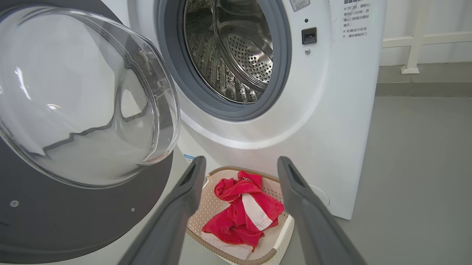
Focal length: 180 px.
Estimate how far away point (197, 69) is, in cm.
54.3
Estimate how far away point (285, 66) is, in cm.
32.3
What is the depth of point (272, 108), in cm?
39.8
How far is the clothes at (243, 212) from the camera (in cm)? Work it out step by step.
True span: about 18.4 cm
Endpoints: (234, 244), (256, 174)
Span in the image = sqrt((256 - 234)^2 + (244 - 174)^2) = 73 px
Distance from the camera = focal length * true span / span in the image = 180 * 18.4 / 73 = 45.4 cm
